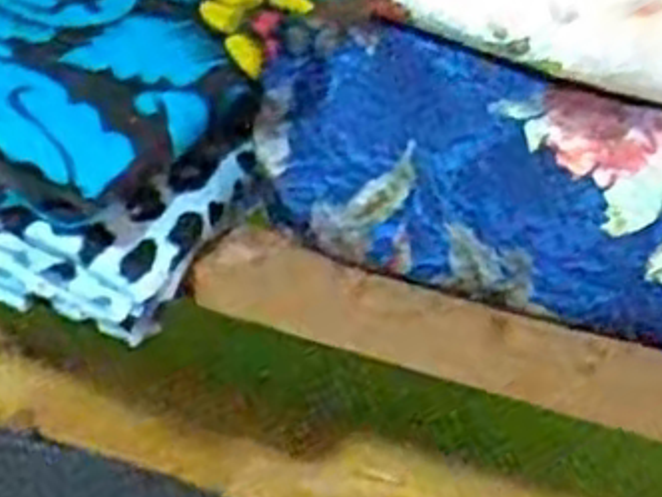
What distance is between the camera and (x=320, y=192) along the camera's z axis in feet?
1.584

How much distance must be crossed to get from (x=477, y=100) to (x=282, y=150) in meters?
0.077

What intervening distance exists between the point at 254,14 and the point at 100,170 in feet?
0.460

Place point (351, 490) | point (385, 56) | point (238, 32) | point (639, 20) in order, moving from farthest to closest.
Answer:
1. point (351, 490)
2. point (238, 32)
3. point (385, 56)
4. point (639, 20)

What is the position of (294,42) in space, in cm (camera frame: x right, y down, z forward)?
(-1.4, -8.0, 49.5)

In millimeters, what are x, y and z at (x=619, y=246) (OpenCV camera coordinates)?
(103, -1, 446)

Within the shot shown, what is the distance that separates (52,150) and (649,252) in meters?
0.216

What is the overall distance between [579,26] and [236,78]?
15.9 cm

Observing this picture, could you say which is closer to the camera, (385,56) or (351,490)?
(385,56)

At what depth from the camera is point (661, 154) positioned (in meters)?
0.445

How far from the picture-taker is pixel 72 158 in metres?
0.463

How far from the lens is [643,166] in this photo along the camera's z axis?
44.3 centimetres

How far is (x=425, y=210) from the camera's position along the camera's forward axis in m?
0.471

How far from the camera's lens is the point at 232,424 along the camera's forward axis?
2.380 ft

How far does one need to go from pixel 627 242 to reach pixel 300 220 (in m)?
0.126

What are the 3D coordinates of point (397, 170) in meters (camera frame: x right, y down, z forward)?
(0.025, -0.029, 0.471)

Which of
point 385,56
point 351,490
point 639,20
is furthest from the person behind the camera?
point 351,490

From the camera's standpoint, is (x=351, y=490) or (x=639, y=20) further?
(x=351, y=490)

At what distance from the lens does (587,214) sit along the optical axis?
1.474 ft

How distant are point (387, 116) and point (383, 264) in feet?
0.191

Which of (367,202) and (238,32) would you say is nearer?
(367,202)

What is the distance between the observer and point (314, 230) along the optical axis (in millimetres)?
494

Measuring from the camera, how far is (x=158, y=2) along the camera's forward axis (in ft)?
1.824
